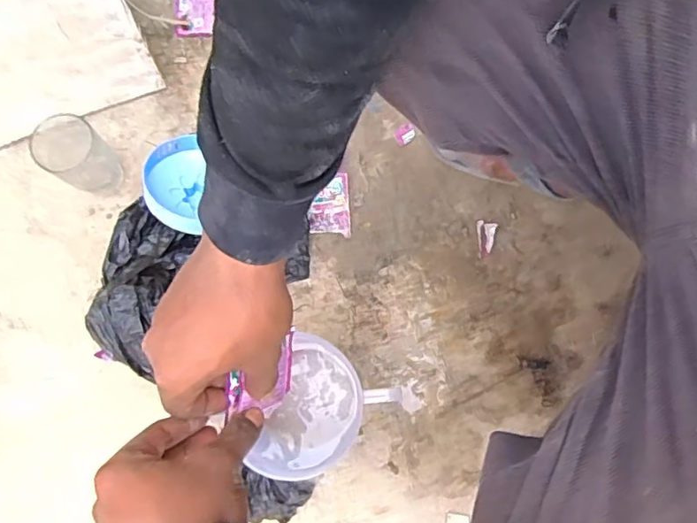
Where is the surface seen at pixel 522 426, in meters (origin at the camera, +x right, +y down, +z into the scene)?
(0.188, 0.178, 0.602)

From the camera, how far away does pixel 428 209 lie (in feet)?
2.134

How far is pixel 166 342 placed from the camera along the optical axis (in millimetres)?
338

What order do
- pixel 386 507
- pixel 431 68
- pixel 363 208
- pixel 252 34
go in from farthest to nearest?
pixel 363 208, pixel 386 507, pixel 431 68, pixel 252 34

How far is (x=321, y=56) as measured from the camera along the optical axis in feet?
0.816

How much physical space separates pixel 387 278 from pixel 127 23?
399 millimetres

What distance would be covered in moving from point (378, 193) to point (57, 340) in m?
0.396

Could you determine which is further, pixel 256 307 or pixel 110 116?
pixel 110 116

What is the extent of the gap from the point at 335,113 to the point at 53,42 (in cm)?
49.1

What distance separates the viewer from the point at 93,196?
66.2 cm

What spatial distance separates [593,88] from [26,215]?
62.2 centimetres

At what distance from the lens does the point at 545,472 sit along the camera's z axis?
0.331 meters

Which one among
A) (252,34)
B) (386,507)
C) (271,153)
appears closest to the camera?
(252,34)

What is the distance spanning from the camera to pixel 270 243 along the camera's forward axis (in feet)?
1.006

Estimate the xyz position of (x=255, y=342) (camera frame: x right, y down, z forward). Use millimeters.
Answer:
(-57, 50, 345)

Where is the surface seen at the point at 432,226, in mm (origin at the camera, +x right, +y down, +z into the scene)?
(97, -40, 647)

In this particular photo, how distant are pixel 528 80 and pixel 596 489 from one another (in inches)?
9.13

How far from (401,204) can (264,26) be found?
1.376 feet

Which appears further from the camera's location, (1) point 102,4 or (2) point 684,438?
(1) point 102,4

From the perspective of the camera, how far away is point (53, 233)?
66.0 centimetres

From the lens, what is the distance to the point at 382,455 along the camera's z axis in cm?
59.8

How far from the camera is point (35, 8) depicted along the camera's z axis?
58.7 centimetres

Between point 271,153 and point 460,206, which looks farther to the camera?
point 460,206
